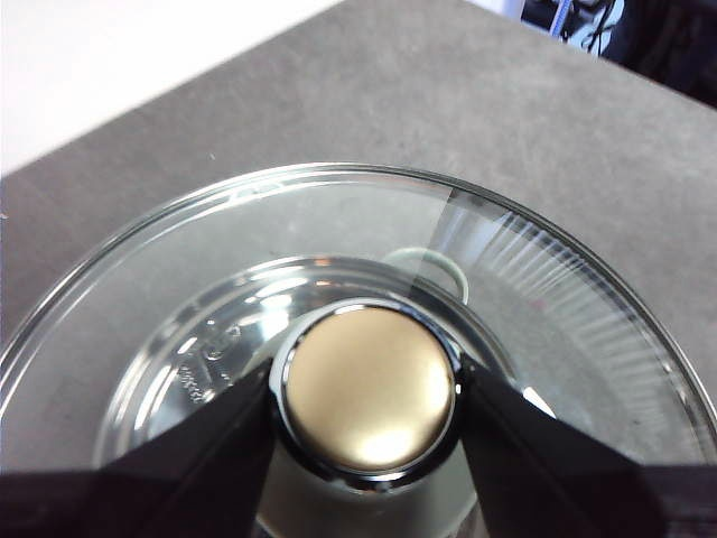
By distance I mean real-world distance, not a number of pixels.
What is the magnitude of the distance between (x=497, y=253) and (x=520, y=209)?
24 millimetres

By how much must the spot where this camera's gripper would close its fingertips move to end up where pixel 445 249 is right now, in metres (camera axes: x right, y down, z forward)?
(0.038, -0.037, 0.110)

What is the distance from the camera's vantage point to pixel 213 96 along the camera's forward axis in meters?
0.677

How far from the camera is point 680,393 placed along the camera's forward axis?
0.189 m

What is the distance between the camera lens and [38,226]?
527 mm

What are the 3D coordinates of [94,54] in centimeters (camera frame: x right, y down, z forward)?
(-30.3, -24.0, 57.0)

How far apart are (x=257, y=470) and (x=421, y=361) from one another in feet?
0.136

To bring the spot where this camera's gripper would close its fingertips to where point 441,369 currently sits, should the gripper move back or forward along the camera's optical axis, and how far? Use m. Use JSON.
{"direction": "back", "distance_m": 0.021}

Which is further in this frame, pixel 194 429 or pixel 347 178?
pixel 347 178

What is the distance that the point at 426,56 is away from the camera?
0.765 meters

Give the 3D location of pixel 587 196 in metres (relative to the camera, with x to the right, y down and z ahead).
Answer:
(0.262, -0.087, 0.606)

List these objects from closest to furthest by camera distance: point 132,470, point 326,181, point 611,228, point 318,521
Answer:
1. point 132,470
2. point 318,521
3. point 326,181
4. point 611,228

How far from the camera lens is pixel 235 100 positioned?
2.213 ft

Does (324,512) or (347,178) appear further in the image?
(347,178)

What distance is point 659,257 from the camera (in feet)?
1.829

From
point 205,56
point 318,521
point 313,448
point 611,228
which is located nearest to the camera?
point 313,448

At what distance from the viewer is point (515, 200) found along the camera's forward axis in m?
0.596

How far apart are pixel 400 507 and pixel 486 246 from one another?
137 millimetres

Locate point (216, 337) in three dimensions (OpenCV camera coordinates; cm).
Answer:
(-5.9, 2.7, 20.0)

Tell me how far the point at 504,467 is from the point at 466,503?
48mm

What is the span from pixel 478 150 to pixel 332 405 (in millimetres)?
588

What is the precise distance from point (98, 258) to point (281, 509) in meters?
0.123

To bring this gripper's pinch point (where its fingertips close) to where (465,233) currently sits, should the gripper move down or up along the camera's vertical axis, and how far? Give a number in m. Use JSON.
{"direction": "up", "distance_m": 0.044}

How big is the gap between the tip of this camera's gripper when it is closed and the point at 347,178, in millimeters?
115

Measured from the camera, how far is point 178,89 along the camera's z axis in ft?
2.234

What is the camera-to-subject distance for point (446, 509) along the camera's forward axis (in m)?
0.132

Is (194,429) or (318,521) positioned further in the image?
(318,521)
